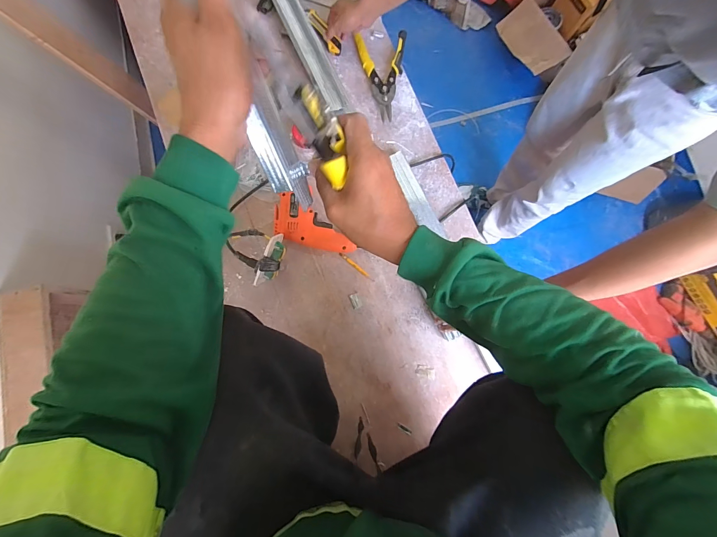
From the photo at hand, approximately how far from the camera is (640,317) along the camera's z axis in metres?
1.35

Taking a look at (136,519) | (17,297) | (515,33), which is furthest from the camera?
(515,33)

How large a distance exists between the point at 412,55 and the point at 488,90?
387 millimetres

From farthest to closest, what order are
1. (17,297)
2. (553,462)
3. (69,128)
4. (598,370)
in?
(69,128), (17,297), (553,462), (598,370)

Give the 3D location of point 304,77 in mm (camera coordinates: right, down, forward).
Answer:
(-134, -471, 798)

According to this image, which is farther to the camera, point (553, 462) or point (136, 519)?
point (553, 462)

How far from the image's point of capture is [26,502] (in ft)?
0.60

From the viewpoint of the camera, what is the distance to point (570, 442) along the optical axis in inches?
10.99

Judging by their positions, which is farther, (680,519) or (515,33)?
(515,33)

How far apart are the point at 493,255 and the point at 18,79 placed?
4.617 ft

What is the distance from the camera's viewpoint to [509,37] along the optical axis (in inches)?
56.32

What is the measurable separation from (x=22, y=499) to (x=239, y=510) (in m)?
0.18

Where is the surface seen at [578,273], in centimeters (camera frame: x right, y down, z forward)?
(34.2, 0.8, 50.5)

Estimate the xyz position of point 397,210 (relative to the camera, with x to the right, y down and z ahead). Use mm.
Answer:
(39, -58, 324)

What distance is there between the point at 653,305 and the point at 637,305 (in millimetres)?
66

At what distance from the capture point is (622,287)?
458mm

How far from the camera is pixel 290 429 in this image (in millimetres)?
336

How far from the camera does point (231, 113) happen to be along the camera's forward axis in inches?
10.24

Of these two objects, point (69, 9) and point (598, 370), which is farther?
point (69, 9)

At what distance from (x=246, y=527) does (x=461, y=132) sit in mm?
1586

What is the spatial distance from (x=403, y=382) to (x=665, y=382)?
19.35 inches

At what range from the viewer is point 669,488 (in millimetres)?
194

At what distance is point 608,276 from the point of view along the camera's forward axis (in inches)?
18.41
